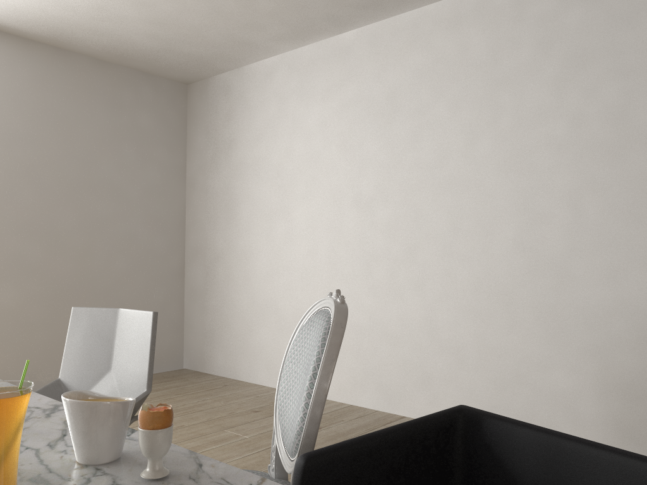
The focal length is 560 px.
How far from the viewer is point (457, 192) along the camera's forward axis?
307cm

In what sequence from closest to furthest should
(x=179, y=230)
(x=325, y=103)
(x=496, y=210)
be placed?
(x=496, y=210), (x=325, y=103), (x=179, y=230)

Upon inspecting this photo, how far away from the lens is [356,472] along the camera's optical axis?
3.34 feet

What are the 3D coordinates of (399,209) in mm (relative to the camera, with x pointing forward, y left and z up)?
(3312, -446, 196)

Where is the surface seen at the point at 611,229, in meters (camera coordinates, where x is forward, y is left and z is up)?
(2.56, -1.32, 0.06)

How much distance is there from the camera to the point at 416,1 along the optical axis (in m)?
3.18

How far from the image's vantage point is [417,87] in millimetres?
3251

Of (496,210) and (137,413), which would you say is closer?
(496,210)

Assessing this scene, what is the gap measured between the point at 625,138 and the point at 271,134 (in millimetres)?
2326

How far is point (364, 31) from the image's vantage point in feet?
11.5

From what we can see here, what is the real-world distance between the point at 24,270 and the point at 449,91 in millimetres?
2932

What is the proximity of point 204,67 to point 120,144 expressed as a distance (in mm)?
865

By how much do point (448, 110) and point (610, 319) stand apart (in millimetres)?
1369

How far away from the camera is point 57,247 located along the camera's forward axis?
3882mm

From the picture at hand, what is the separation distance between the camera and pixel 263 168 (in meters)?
4.08

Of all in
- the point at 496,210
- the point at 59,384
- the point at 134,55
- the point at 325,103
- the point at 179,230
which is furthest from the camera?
the point at 179,230

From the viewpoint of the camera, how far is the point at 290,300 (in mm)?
3866

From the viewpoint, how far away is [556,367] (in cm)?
270

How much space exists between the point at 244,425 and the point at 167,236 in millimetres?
2015

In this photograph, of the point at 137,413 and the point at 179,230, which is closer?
the point at 137,413

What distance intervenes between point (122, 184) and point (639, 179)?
3427 millimetres

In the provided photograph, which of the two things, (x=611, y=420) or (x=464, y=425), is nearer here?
(x=464, y=425)

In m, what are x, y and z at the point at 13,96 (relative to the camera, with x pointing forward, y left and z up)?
(3.68, 2.04, 0.96)
